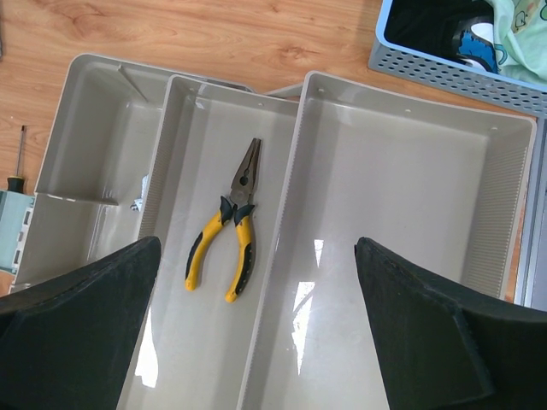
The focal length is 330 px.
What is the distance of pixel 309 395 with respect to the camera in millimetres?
263

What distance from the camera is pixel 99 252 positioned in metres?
0.457

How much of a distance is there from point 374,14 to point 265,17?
0.523 feet

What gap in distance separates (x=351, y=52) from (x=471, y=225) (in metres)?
0.316

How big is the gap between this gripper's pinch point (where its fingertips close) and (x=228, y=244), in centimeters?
19.1

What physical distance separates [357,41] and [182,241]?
37.4cm

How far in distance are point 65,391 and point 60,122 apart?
1.181 feet

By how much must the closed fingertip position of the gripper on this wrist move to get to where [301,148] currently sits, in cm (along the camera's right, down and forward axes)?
(3.0, -6.3, 11.3)

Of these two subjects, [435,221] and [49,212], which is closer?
[435,221]

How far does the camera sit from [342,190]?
272 millimetres

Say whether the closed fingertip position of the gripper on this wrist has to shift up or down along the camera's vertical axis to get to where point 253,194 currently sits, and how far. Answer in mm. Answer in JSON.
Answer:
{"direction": "up", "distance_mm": 28}

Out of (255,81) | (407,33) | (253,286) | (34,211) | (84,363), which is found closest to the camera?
(84,363)

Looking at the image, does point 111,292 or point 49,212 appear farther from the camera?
point 49,212

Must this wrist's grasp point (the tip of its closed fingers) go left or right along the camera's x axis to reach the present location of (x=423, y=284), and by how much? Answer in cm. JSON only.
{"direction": "right", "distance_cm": 4.8}

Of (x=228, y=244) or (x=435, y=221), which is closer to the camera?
(x=435, y=221)

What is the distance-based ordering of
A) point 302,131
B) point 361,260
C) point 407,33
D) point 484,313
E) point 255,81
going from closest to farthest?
point 484,313, point 361,260, point 302,131, point 407,33, point 255,81

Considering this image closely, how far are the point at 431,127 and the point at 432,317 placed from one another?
0.766 ft

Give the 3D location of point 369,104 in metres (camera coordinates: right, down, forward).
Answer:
(0.079, -0.078, 0.265)

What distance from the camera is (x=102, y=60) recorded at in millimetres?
369

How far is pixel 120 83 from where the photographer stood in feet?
1.343

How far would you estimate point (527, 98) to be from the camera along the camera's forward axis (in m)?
0.426

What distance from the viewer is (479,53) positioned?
1.268 feet

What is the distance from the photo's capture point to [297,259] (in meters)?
0.268

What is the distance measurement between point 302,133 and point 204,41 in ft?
1.002

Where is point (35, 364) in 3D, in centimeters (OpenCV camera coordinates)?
(-5.1, 3.5, 7.2)

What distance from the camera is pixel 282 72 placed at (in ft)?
1.556

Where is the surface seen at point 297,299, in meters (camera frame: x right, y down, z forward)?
(0.021, 0.078, 0.267)
